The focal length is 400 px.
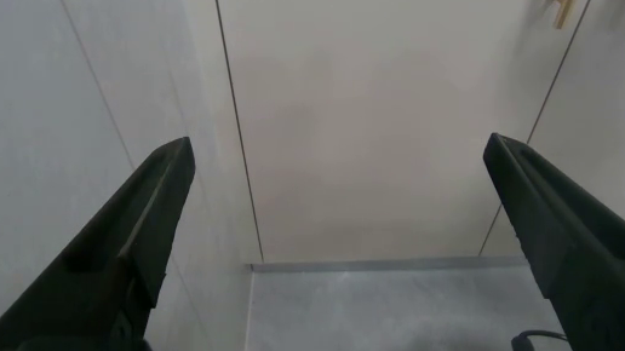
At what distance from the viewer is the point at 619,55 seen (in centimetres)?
44.9

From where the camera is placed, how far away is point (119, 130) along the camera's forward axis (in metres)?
0.25

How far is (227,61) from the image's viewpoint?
44.2 centimetres

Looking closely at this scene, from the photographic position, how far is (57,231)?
0.613 ft

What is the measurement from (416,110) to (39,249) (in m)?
0.43

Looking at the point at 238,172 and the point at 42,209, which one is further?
the point at 238,172

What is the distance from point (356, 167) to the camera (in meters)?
0.56

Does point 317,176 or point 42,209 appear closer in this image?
point 42,209

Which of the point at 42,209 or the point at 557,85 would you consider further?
the point at 557,85

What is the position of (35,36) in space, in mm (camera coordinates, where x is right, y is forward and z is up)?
(-125, 175, 63)

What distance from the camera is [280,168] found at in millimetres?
560

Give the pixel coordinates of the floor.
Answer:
(386, 320)

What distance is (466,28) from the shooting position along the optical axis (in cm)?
42.3

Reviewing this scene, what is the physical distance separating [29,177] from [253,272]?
669 mm

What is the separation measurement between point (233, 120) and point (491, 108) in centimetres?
32.8

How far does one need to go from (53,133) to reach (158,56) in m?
0.15

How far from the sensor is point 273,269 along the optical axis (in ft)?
2.65

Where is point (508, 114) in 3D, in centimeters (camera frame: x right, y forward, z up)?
(25.3, 50.5, 7.9)
